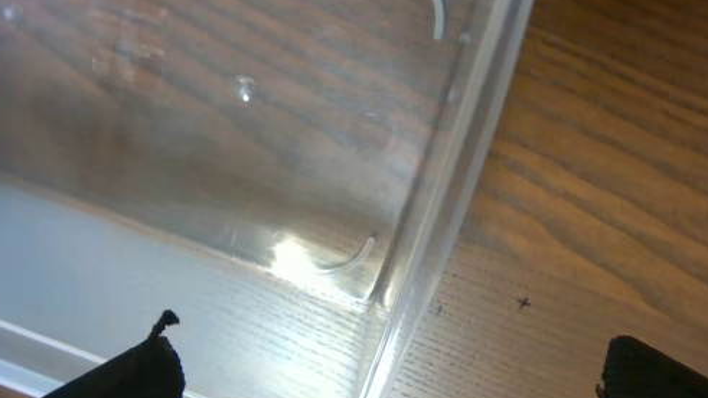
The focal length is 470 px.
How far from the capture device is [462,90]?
0.20 m

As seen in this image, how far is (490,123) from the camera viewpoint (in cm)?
19.5

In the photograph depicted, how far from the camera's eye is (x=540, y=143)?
7.59 inches

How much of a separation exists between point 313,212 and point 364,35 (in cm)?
8.1

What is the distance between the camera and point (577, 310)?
7.90 inches

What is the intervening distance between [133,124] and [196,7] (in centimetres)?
6.2

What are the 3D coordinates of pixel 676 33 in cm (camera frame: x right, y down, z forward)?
(12.8, -6.6, 17.6)

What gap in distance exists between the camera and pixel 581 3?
18.1cm

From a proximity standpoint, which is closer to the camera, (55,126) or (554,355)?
(554,355)

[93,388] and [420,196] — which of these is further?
[420,196]

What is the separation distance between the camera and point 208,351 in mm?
241

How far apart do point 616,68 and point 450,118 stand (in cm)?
7.0

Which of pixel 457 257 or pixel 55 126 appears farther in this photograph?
pixel 55 126

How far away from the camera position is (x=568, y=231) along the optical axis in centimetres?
19.6

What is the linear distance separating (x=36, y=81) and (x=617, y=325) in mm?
294

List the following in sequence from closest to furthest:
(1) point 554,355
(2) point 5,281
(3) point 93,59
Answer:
(1) point 554,355 → (3) point 93,59 → (2) point 5,281

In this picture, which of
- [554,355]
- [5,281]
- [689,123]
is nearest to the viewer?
[689,123]

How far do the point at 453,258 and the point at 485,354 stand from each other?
4.8cm

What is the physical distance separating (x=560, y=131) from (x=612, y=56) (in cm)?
3.6

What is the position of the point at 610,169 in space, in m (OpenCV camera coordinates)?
(0.108, -0.012, 0.189)

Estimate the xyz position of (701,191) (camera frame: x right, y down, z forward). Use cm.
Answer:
(14.5, -0.3, 18.3)

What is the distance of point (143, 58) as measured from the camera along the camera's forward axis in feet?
0.73

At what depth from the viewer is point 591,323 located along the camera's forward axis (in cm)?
20.0
